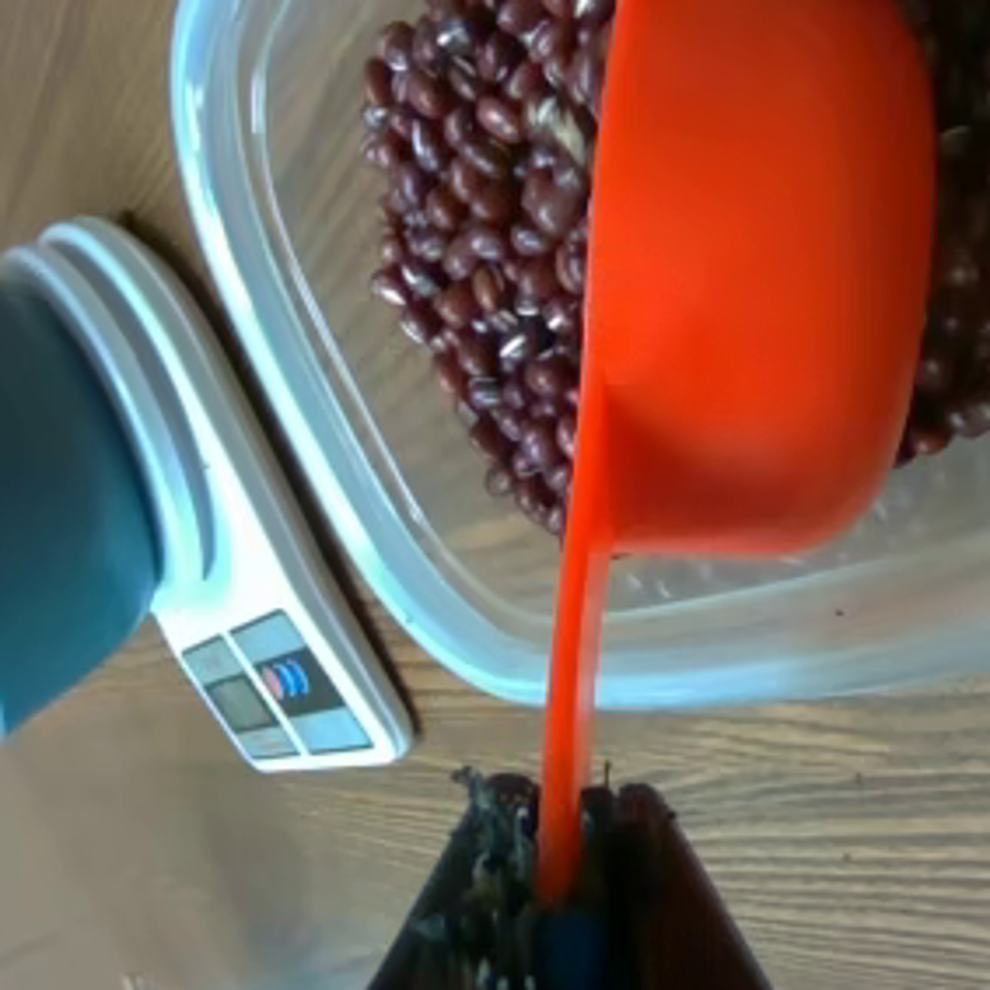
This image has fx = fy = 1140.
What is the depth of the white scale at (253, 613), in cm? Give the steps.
Real size ≈ 21.3 cm
Edge pixels: (56, 226), (333, 768)
Apparent size = √((333 − 56)² + (768 − 226)²) = 609 px
Distance = focal length × real size / apparent size = 1140 × 21.3 / 609 = 39.9 cm
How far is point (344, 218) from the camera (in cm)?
18.8
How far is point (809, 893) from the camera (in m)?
0.255
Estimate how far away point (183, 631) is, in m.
0.456
